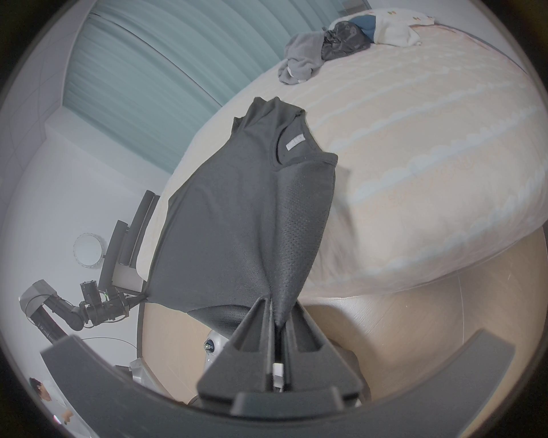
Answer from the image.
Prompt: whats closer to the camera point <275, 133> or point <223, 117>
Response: Point <275, 133>

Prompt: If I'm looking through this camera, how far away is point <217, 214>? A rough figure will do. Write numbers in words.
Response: Twenty-three centimetres

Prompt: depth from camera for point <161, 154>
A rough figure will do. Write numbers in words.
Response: One hundred eighty-nine centimetres

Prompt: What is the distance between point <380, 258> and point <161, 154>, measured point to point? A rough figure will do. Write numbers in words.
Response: Two hundred eighty-one centimetres

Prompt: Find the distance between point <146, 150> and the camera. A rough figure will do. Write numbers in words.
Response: One hundred seventy-six centimetres

